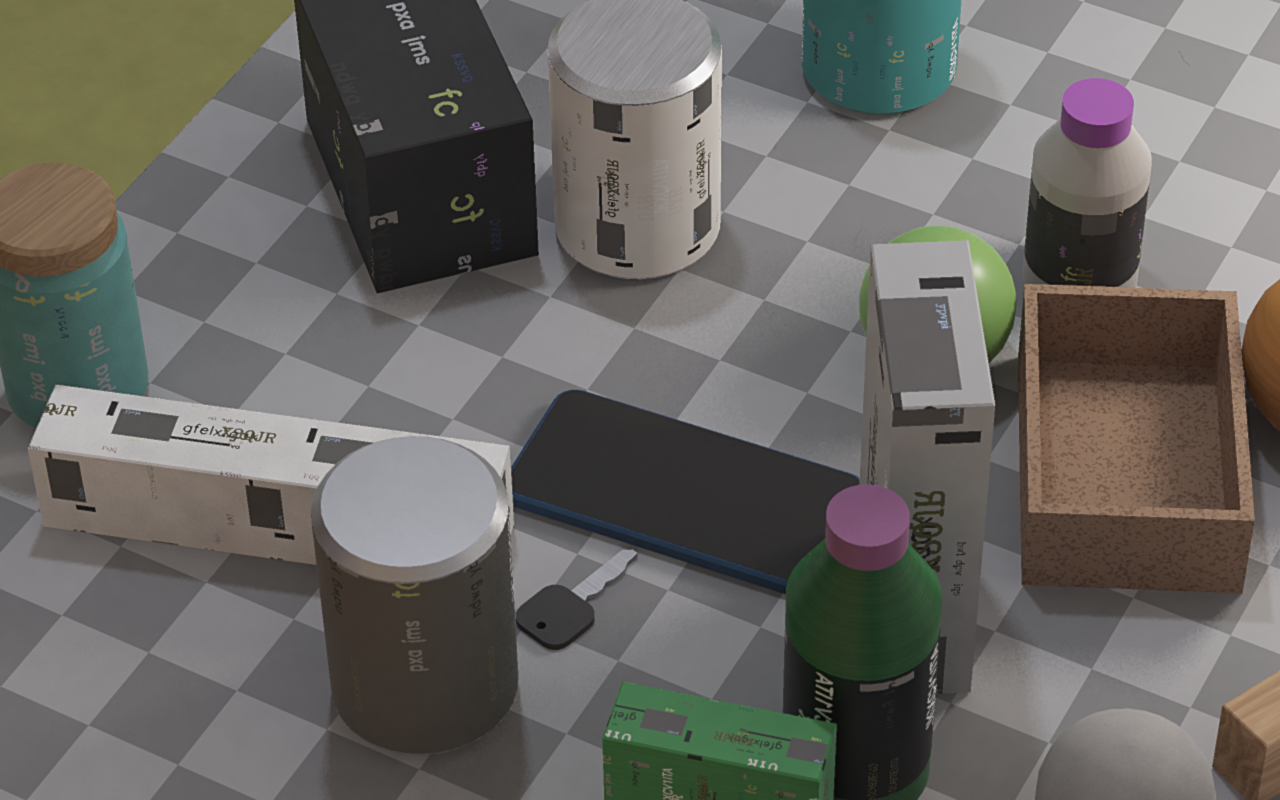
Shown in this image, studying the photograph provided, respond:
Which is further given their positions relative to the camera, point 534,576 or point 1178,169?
point 1178,169

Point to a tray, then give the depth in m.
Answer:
(1133,439), 1.494 m

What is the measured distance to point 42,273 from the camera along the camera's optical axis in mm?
1435

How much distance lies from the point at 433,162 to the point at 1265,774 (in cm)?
44.2

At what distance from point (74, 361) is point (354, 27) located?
0.678 ft

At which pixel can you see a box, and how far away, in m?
[932, 423], 1.290 m

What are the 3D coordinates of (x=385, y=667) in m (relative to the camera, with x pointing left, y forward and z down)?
(0.096, 1.344, 0.101)

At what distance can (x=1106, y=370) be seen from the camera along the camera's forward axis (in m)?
1.522

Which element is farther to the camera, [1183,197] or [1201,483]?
[1183,197]

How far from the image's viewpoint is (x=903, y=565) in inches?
50.54

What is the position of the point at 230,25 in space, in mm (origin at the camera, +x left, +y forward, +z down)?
(331, 2873, -303)

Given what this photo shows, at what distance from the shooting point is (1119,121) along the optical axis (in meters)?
1.483

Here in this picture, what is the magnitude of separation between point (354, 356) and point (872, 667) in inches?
13.48

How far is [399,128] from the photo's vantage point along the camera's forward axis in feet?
4.979

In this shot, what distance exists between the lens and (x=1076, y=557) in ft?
4.685

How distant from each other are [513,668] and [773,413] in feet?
0.627

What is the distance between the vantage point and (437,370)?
5.024ft

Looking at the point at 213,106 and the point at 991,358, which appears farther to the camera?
the point at 213,106

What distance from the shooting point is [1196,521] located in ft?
4.621
